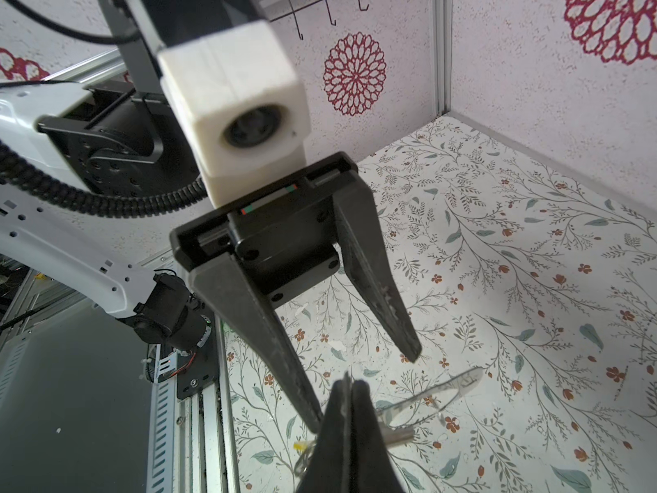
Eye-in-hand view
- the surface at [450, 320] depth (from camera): 404 millimetres
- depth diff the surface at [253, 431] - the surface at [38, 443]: -116 millimetres
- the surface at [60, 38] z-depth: 474 millimetres
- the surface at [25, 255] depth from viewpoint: 333 millimetres
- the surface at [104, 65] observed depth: 501 millimetres
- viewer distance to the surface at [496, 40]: 541 millimetres
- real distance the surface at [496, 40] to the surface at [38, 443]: 1116 millimetres
